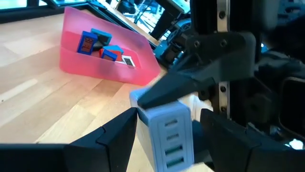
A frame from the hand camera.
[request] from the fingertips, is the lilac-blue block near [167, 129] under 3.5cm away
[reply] yes
